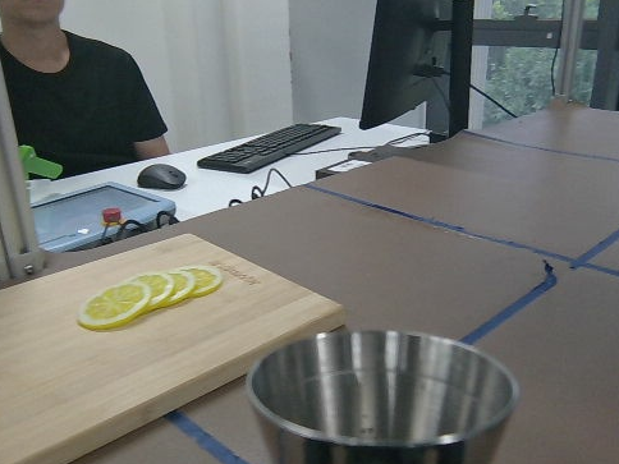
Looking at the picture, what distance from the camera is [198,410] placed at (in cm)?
38.4

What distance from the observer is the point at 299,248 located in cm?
63.3

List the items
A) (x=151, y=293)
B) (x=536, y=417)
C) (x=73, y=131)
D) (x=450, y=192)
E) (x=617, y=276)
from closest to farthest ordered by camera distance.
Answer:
(x=536, y=417)
(x=151, y=293)
(x=617, y=276)
(x=450, y=192)
(x=73, y=131)

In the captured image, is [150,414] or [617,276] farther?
[617,276]

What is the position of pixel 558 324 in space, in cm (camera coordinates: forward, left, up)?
(46.7, -19.8, -7.3)

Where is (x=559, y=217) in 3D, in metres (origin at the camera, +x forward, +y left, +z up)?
(0.690, -0.292, 0.016)

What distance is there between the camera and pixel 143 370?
40.1 cm

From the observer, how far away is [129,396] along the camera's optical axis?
0.374 meters

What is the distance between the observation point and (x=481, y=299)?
0.511 metres

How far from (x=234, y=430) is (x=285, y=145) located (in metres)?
1.146

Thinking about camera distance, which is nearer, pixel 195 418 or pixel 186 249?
pixel 195 418

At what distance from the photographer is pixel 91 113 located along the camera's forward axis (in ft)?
4.665

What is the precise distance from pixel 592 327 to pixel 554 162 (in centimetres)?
50.4

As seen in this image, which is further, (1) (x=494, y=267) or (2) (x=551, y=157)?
(2) (x=551, y=157)

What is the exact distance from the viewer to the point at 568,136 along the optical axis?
107.5 centimetres

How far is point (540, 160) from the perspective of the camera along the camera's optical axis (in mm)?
925

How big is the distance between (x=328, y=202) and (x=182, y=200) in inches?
18.20

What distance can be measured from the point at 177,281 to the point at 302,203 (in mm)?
292

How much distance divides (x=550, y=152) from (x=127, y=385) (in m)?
0.804

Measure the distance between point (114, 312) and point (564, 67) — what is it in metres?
1.183

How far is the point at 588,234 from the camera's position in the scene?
0.641m

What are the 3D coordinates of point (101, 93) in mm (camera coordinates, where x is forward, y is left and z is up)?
(1436, 492, 327)

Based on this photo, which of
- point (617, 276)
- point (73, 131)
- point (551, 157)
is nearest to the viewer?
point (617, 276)
